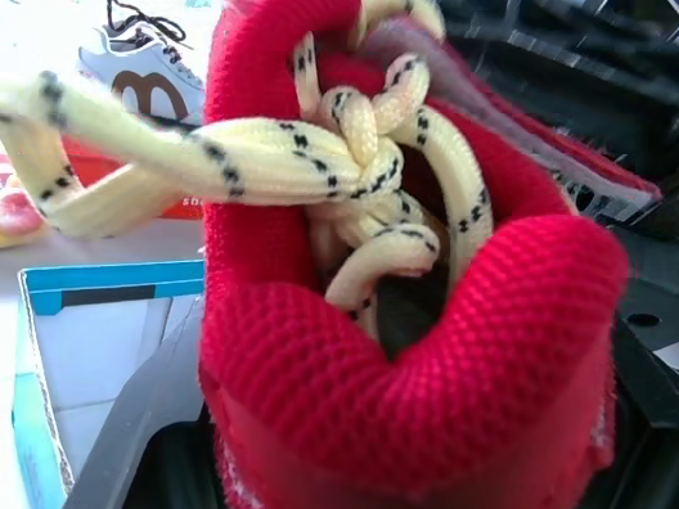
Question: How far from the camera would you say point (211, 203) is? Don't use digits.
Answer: Six centimetres

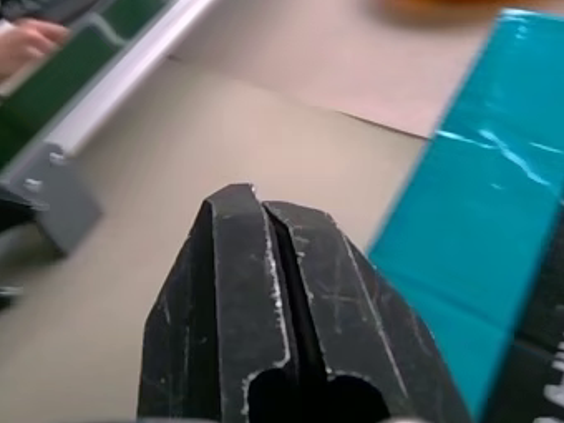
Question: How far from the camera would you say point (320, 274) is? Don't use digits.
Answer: Seven centimetres

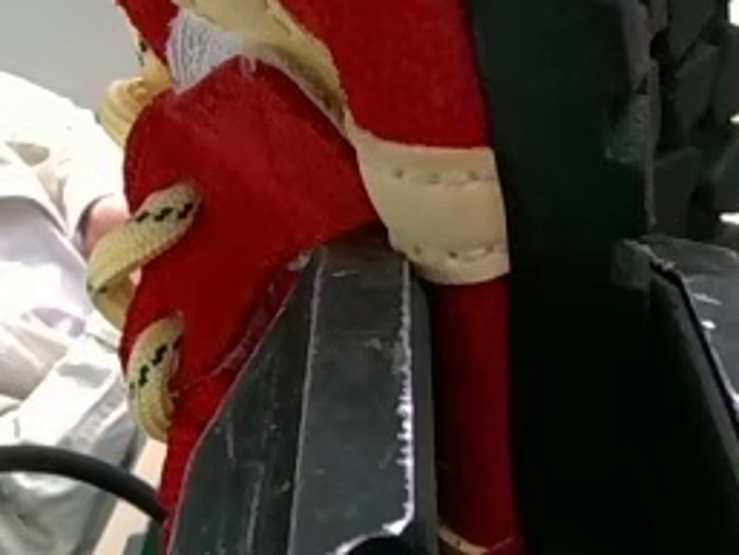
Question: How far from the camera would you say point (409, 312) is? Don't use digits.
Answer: Eight centimetres

